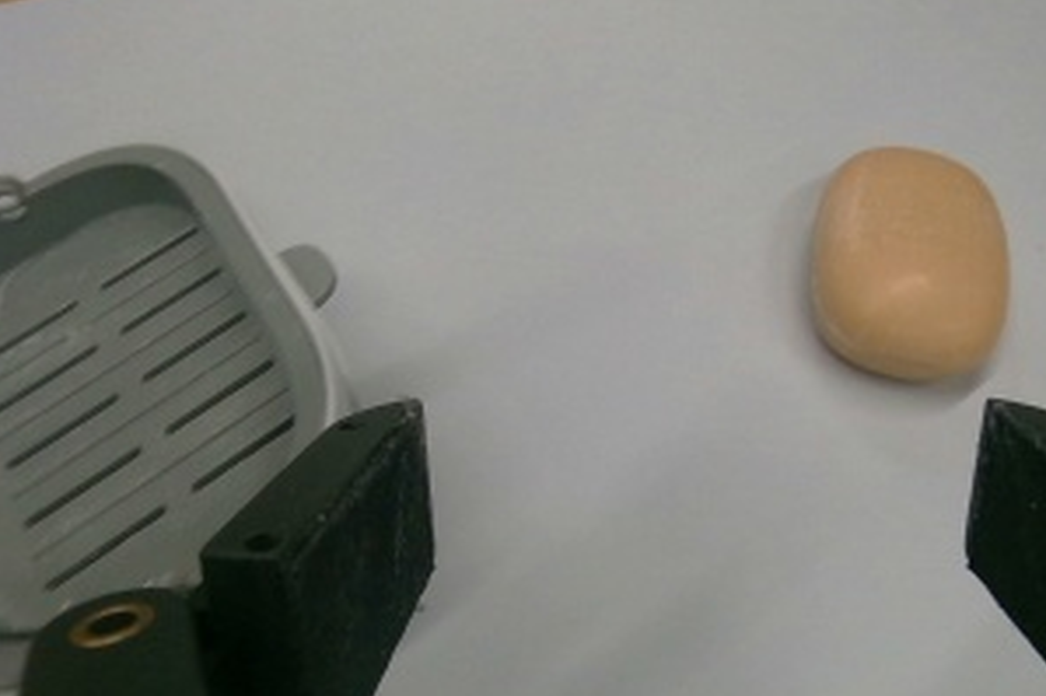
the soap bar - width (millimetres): 56
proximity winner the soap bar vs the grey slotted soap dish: grey slotted soap dish
